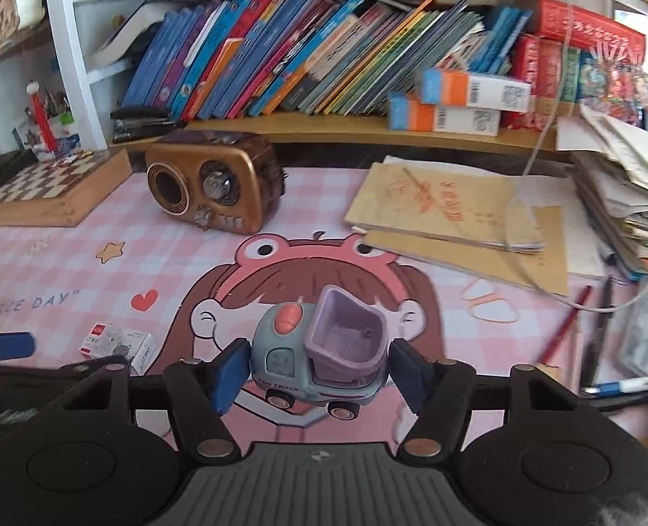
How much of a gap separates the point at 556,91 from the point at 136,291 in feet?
2.021

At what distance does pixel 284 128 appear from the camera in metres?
0.443

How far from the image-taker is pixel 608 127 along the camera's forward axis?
293mm

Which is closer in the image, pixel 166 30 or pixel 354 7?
pixel 354 7

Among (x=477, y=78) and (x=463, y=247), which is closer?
(x=463, y=247)

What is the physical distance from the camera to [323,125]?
446mm

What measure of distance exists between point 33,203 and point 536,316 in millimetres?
575

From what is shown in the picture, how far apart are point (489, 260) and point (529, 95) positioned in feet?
0.840

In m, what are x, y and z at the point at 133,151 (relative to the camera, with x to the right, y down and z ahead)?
(-0.295, -0.173, 0.469)

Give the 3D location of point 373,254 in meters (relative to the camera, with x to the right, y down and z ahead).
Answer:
(0.041, -0.007, 0.296)

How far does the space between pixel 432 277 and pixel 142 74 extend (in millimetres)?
524

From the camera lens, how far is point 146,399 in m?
0.078

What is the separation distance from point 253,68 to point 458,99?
0.930 feet

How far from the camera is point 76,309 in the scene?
25.8 centimetres

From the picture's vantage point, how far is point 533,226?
0.973 feet

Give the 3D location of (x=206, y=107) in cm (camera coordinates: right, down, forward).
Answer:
(-18.0, -24.0, 48.5)

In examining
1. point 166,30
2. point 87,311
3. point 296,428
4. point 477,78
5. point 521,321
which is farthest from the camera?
point 166,30

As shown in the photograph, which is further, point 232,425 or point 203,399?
point 232,425

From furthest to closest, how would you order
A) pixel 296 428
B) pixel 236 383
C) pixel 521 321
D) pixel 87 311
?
pixel 87 311
pixel 521 321
pixel 296 428
pixel 236 383

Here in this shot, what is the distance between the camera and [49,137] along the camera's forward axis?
1.529ft

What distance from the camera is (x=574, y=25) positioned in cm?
31.7

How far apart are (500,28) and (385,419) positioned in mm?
481

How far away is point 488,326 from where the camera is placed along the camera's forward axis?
0.748 ft
